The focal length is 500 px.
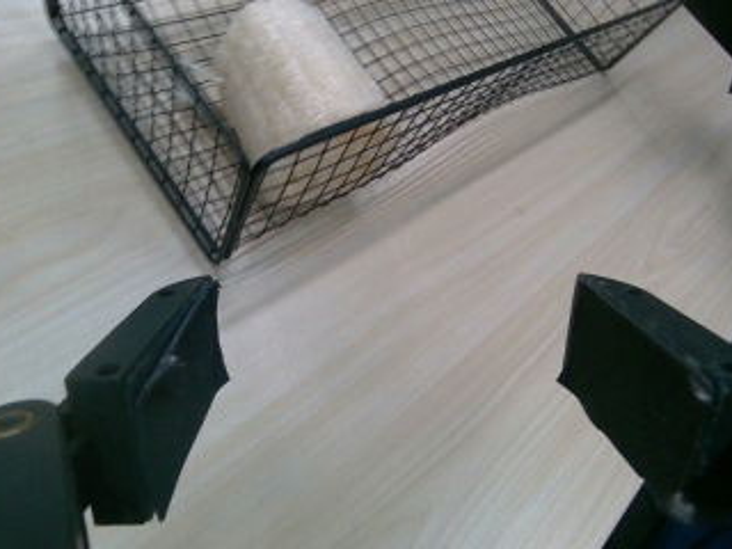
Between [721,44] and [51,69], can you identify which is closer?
[51,69]

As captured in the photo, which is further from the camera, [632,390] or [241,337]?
[241,337]

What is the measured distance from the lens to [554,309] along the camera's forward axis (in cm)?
28.8

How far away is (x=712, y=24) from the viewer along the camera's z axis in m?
0.544

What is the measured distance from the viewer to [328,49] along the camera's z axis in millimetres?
203

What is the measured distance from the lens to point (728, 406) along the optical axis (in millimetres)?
65

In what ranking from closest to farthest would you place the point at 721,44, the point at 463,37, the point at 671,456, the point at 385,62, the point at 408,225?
the point at 671,456 < the point at 408,225 < the point at 385,62 < the point at 463,37 < the point at 721,44

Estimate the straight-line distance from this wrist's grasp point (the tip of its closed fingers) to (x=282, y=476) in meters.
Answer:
0.116

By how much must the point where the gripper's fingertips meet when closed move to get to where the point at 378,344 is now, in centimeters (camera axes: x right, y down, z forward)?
(0.1, 2.5, 12.1)

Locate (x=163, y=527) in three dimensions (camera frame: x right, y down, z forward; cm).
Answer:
(-7.2, 9.0, 17.3)

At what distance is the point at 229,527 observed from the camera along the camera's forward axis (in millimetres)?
181

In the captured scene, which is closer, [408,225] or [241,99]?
[241,99]

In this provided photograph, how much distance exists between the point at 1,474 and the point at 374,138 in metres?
0.177

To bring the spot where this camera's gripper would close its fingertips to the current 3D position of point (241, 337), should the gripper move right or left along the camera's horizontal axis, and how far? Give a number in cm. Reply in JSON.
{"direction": "left", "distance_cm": 5.8}

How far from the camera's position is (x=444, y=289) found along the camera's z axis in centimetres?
26.2

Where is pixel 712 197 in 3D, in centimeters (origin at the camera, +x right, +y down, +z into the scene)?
(27.4, -6.1, 40.2)

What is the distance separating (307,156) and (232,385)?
0.316 ft

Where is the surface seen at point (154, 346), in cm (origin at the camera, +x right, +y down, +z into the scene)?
(-3.1, 1.0, 7.1)

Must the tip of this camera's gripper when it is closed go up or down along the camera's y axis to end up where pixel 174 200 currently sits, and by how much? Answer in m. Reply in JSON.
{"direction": "up", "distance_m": 0.041}

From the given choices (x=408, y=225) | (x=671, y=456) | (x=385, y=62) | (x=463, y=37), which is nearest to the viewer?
(x=671, y=456)

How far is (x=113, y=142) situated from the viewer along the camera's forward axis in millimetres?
220

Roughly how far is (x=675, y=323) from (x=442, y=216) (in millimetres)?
206

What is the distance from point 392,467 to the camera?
0.704ft

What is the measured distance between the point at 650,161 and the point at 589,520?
0.275m

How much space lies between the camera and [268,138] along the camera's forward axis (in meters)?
0.194

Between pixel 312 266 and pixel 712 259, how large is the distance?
12.08 inches

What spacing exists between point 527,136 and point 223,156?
20.9cm
